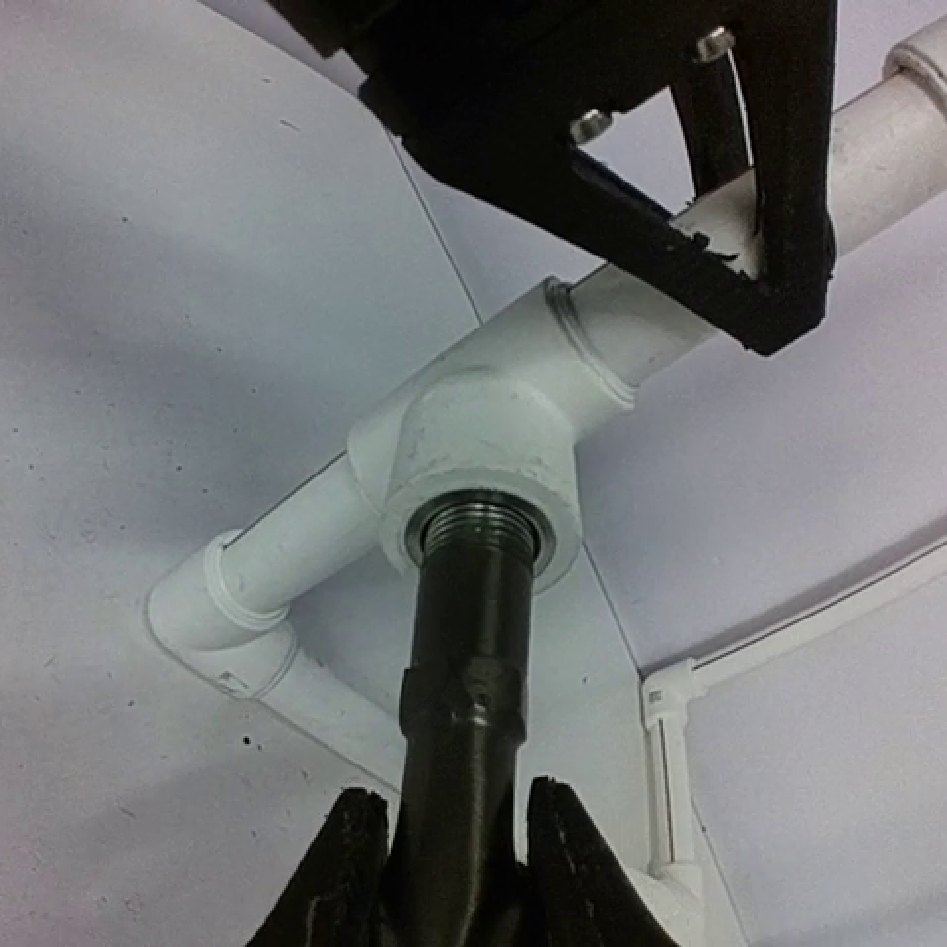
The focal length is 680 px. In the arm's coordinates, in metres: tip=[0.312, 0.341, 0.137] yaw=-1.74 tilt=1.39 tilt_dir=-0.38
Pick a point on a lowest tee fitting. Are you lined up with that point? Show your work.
Lowest tee fitting: at (478, 486)
Spot straight below the gripper: (98, 882)
Error right in the image ≈ -0.014 m, ignoring height (the point only appears right of the landing spot because of the viewpoint)
Error up in the image ≈ 0.050 m
Image right, in the arm's axes = (cos(yaw), sin(yaw)) = (cos(-1.74), sin(-1.74)) = (-0.168, -0.986)
Image up, in the arm's axes = (-sin(yaw), cos(yaw)) = (0.986, -0.168)
Move = error right × image right + error up × image up = -0.014 × (-0.168, -0.986) + 0.050 × (0.986, -0.168) = (0.052, 0.005) m
New position = tip + move = (0.312, 0.341) + (0.052, 0.005) = (0.364, 0.346) m
Length of the move = √(0.052² + 0.005²) = 0.052 m
Lined up (within 0.02 m)? 0.052 ≥ 0.02, so no
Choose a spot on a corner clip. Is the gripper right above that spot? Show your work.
Corner clip: at (663, 709)
Spot straight below the gripper: (98, 882)
Error right in the image ≈ 0.364 m
Error up in the image ≈ 0.195 m
Image right, in the arm's axes = (cos(yaw), sin(yaw)) = (cos(-1.74), sin(-1.74)) = (-0.168, -0.986)
Image up, in the arm's axes = (-sin(yaw), cos(yaw)) = (0.986, -0.168)
Move = error right × image right + error up × image up = 0.364 × (-0.168, -0.986) + 0.195 × (0.986, -0.168) = (0.131, -0.392) m
New position = tip + move = (0.312, 0.341) + (0.131, -0.392) = (0.443, -0.051) m
Length of the move = √(0.131² + (-0.392)²) = 0.413 m
Lined up (within 0.02 m)? 0.413 ≥ 0.02, so no
